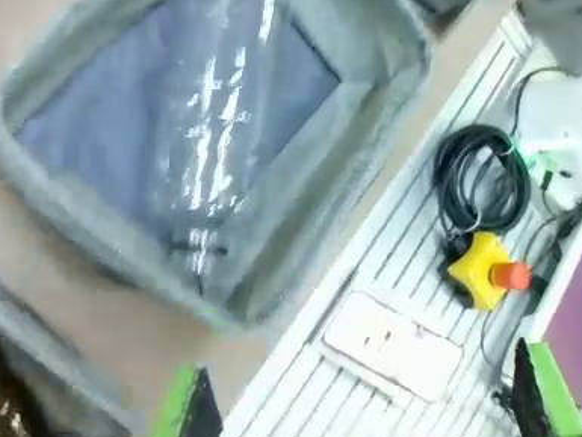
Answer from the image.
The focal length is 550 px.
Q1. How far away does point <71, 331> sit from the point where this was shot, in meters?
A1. 0.368 m.

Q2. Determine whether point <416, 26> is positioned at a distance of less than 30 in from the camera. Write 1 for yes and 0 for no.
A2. 1

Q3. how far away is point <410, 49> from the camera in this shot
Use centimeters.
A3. 43.6 cm.

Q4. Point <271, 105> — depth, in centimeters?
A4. 44.1 cm.

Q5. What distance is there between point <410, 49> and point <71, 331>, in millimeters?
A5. 346 mm.

